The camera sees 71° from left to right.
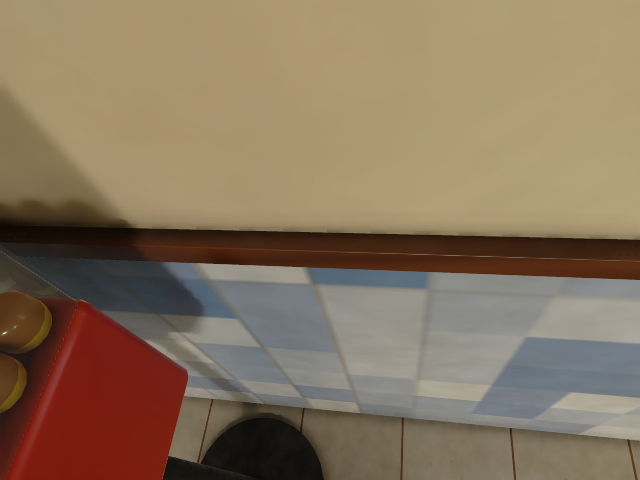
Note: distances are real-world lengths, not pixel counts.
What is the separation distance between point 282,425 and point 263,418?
0.064m

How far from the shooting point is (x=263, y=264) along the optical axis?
0.524 m

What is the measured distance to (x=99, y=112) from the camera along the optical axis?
37.3 centimetres

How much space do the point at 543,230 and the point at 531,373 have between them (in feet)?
1.577

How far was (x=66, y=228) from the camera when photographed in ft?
1.809

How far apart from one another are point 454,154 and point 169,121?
0.235 meters

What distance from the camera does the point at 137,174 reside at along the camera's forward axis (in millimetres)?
442

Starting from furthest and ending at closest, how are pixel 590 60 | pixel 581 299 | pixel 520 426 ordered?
1. pixel 520 426
2. pixel 581 299
3. pixel 590 60

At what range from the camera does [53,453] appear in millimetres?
366

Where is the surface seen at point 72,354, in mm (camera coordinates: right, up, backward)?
(-211, -98, -386)

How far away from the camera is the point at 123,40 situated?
0.308 m

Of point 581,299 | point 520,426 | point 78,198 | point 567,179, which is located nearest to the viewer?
point 567,179

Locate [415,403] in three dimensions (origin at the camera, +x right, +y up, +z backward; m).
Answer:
(0.243, -0.416, -1.150)

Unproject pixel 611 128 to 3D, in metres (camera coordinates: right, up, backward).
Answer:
(0.209, 0.080, -0.324)

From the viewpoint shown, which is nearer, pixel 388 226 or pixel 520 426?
pixel 388 226

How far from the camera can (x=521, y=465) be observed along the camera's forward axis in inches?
48.30

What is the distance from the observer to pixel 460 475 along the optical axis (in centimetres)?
123.6

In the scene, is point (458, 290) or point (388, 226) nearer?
point (388, 226)

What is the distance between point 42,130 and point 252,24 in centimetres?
23.8

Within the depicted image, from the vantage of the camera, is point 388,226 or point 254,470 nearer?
point 388,226

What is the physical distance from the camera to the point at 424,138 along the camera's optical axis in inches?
13.95

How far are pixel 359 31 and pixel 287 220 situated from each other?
236 millimetres

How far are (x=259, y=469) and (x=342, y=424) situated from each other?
270 millimetres
